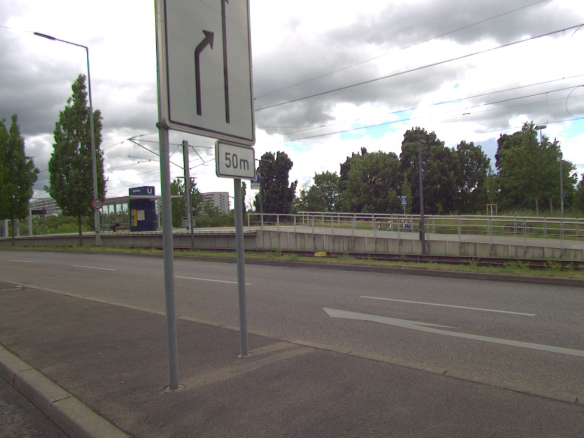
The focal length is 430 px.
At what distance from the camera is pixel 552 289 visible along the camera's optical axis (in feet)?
26.9

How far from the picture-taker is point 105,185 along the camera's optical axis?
91.3 feet

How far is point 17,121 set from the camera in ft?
113

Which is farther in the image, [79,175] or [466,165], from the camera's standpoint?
[466,165]

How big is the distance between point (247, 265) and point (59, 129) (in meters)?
19.9

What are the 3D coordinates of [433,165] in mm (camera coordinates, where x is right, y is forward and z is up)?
(14186, 41678, 5193)

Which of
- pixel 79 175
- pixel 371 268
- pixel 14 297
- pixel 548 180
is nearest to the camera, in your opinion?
pixel 14 297

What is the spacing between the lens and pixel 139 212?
117 ft

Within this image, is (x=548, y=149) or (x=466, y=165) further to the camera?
(x=466, y=165)

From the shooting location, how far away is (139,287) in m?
10.3

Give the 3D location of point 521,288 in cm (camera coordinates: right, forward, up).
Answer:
(461, 831, -135)

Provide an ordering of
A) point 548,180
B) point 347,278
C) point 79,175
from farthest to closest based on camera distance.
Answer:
point 548,180 > point 79,175 > point 347,278

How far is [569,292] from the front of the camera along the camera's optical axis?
7846 mm

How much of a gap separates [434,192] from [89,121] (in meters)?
30.5

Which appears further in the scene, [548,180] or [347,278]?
[548,180]

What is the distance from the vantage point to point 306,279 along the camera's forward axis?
10705 millimetres

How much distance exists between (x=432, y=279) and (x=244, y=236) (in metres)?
15.3

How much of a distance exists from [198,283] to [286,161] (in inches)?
1890

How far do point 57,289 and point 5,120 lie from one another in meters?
30.1

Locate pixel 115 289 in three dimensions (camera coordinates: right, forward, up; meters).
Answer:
(-4.03, 10.06, -1.59)

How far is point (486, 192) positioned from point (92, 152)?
113ft

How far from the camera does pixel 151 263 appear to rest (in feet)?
53.9

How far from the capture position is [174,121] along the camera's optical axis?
3.29 meters
